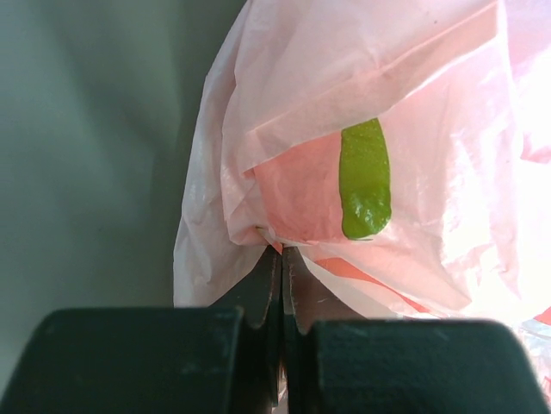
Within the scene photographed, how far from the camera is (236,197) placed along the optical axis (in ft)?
0.47

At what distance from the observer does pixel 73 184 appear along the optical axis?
11.3cm

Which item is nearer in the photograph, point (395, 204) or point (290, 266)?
point (290, 266)

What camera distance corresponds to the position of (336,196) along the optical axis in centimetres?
15.1

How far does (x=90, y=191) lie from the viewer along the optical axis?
117mm

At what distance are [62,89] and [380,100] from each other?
124 mm

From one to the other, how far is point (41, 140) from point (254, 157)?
0.244ft

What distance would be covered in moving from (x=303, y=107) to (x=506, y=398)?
12.8 centimetres

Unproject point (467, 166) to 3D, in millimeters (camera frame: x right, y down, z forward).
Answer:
(94, -21, 165)

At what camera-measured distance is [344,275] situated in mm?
163

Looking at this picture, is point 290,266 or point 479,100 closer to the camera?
point 290,266

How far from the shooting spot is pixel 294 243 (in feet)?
0.50

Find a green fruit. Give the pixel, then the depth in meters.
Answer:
[366, 181], 0.152 meters

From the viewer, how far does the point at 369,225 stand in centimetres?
15.4

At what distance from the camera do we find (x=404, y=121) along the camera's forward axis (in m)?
0.16

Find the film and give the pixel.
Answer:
(297, 194)

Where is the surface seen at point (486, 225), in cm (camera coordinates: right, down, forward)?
(11.0, 0.9, 17.4)
